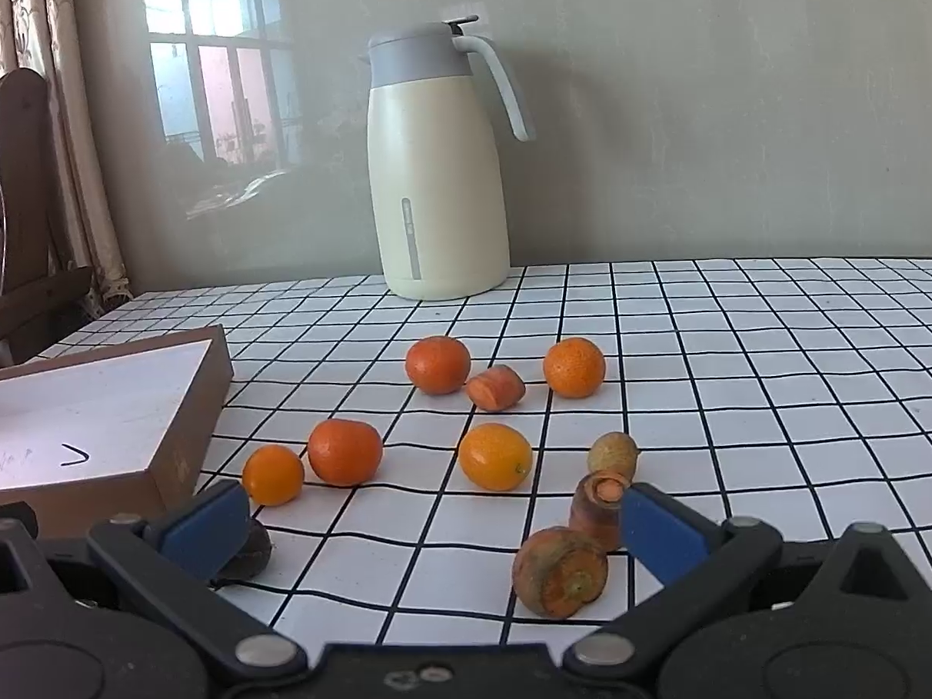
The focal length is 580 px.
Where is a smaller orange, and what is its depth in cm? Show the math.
Pixel: (273, 473)
Edge pixels: (272, 444), (272, 505)
Size in pixels = 505 − 444 = 61 px
Actual size ≈ 3.2 cm
Depth = focal length × actual size ÷ size in pixels = 580 × 3.2 ÷ 61 = 30.4 cm
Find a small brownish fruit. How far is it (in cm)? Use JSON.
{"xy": [559, 570], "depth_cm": 19.3}
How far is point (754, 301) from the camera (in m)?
0.45
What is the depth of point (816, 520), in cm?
21.1
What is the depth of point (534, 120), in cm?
59.6
